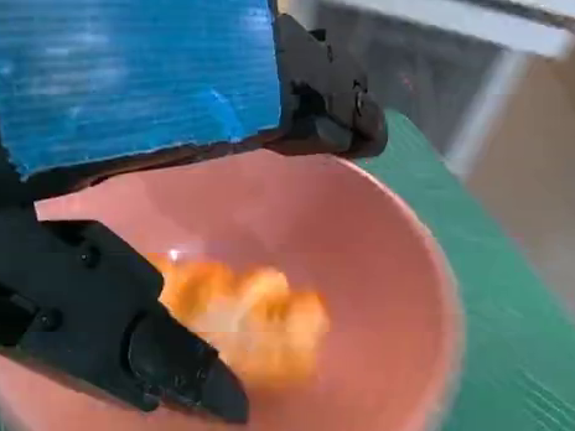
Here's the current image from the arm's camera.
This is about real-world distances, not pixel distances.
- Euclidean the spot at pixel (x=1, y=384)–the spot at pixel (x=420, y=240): 7.6 inches
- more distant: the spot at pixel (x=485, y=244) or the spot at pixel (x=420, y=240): the spot at pixel (x=485, y=244)
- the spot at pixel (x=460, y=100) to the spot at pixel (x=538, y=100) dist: 48.6 inches
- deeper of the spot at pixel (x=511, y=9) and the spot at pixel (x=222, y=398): the spot at pixel (x=511, y=9)
